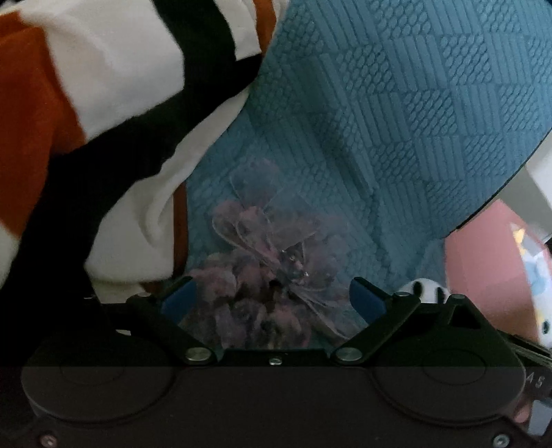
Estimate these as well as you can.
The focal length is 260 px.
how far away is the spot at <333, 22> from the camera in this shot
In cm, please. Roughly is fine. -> 20 centimetres
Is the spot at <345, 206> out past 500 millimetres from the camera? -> no
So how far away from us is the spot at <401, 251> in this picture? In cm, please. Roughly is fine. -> 32 centimetres
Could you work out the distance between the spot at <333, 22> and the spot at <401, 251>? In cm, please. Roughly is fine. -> 29 centimetres
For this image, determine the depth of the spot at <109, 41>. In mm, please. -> 106 millimetres
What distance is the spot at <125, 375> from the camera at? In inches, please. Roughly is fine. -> 2 inches
